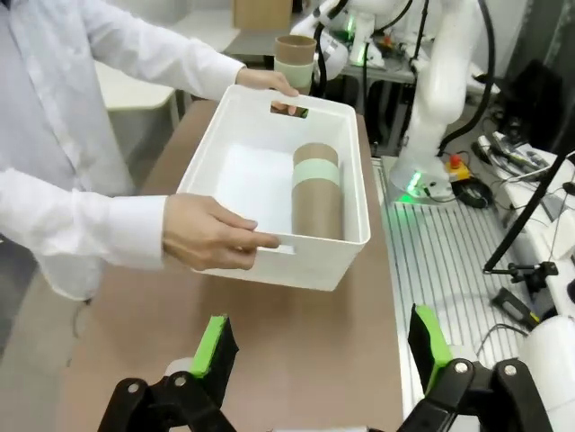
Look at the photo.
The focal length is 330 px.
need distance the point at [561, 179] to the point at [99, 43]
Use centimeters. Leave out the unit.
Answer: 160.2
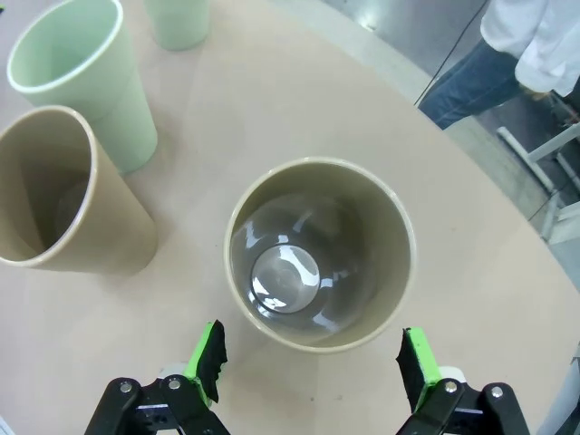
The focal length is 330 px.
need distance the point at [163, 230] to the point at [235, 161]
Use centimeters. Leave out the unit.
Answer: 9.6
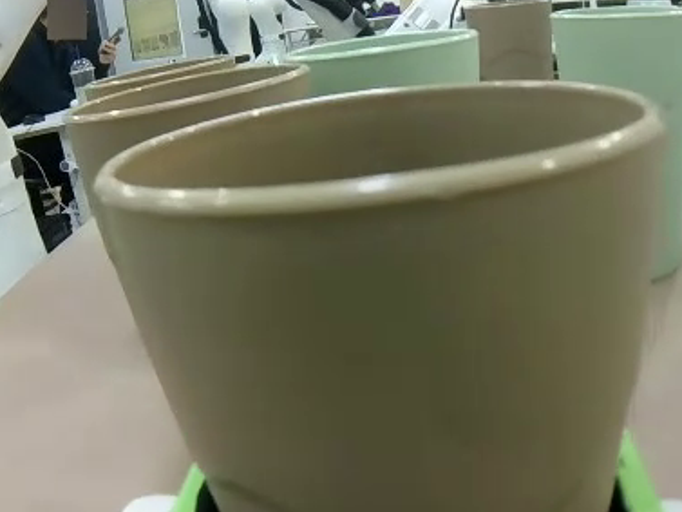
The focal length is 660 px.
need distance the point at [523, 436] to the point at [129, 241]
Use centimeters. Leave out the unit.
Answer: 4.9
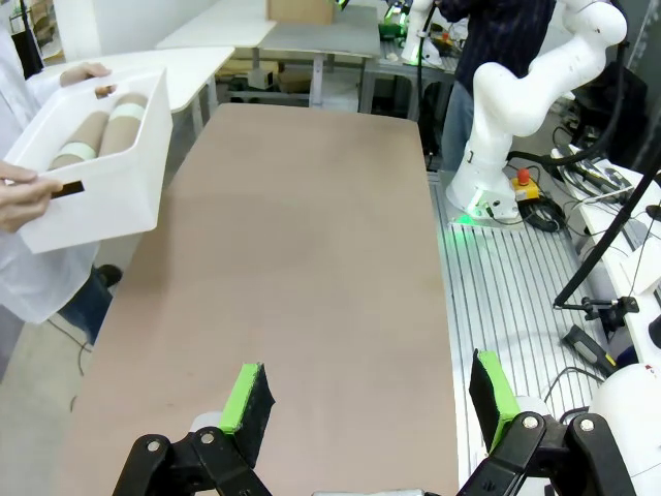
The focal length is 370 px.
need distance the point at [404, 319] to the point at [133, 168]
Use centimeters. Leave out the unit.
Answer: 47.7
